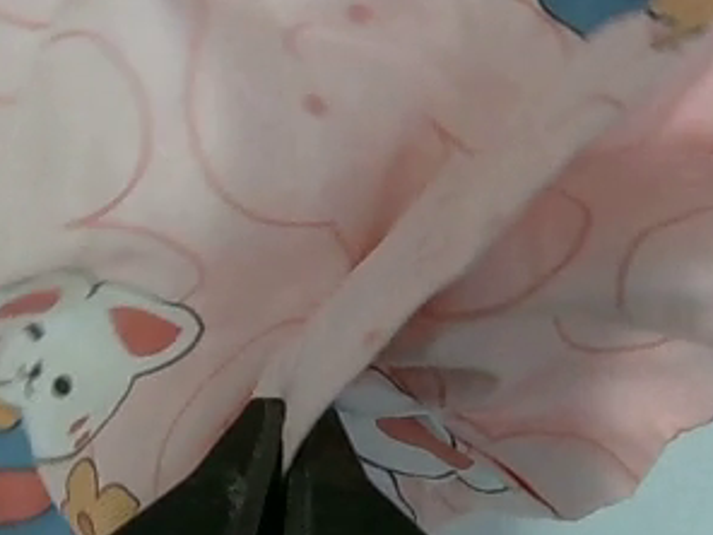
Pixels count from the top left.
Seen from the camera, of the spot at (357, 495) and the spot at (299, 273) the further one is the spot at (299, 273).
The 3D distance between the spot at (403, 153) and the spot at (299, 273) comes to 3.0 centimeters.
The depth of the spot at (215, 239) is 17.9 centimeters.
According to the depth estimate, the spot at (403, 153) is 18.1 centimeters from the camera.
